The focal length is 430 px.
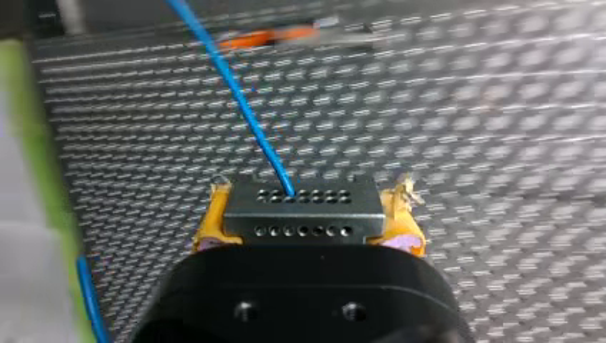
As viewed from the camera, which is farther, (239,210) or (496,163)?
(496,163)

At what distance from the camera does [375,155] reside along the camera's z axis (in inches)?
12.82

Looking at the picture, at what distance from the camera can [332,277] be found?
0.264ft

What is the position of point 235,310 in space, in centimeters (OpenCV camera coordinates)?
(-1.2, 2.3, 7.4)

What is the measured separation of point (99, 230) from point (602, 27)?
493 millimetres

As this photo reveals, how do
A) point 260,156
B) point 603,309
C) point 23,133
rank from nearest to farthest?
point 603,309 → point 260,156 → point 23,133

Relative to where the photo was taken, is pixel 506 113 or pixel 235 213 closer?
pixel 235 213

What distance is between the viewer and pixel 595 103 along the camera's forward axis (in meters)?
0.260

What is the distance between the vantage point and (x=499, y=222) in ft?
0.995

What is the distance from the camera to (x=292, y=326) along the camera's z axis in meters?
0.070

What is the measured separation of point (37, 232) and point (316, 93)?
423 mm

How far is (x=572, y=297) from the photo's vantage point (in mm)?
298

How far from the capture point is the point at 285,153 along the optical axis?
358 millimetres

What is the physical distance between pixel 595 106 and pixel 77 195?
0.489 m

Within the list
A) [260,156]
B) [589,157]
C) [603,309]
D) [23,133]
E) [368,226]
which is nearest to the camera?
[368,226]

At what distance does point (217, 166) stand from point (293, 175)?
0.076 meters

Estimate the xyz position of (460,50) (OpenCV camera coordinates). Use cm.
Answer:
(10.4, -8.2, 28.1)

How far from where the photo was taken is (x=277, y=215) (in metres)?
0.115

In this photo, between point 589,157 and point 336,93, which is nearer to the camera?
point 589,157

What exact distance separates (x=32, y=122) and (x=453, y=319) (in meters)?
0.523

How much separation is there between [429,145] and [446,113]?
0.083 feet

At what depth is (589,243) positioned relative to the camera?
283 millimetres

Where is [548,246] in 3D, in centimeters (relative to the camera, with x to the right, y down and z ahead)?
(16.9, 4.8, 29.4)
